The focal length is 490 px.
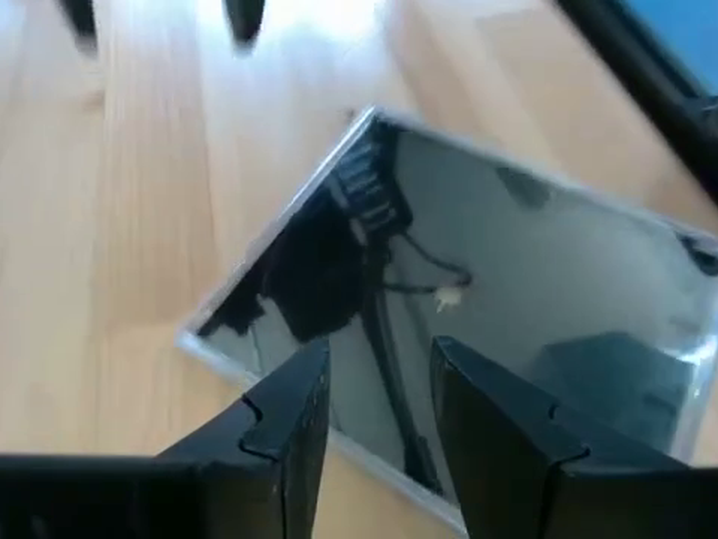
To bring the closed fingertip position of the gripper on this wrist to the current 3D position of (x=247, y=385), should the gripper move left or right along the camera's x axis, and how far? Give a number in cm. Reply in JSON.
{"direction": "left", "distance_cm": 3.8}

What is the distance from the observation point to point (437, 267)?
179mm

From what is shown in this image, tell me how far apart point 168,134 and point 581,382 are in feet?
0.63

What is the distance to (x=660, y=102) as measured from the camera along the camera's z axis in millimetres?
216

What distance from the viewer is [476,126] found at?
224 mm

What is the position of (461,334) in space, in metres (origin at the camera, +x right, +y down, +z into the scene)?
(0.034, 0.022, 0.166)

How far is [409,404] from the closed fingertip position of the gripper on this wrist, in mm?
49

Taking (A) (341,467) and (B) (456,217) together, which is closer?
(A) (341,467)

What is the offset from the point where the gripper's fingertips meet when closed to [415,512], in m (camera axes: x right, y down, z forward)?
(0.014, 0.049, 0.028)

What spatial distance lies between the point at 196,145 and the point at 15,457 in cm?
19.4

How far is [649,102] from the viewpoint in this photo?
22.1 cm

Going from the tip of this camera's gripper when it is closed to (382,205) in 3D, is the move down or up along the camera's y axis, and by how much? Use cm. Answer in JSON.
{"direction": "up", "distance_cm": 4.5}

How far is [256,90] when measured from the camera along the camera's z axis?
23.0 cm

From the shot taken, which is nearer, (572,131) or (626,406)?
(626,406)

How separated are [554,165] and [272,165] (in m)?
0.12

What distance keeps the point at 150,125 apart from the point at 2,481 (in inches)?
8.32

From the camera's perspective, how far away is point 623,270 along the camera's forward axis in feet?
0.59

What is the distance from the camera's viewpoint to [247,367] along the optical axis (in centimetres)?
15.7

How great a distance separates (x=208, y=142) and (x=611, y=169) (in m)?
0.17

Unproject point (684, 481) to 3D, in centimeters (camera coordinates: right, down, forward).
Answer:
(2.7, 1.8, 4.2)

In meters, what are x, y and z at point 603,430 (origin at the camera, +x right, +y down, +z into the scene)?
(0.033, 0.022, 0.068)

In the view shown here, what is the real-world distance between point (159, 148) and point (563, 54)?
0.20 m

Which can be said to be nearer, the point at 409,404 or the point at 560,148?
the point at 409,404

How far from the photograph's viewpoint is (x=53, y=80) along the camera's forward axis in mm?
228

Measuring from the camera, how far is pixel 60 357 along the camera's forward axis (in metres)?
0.16
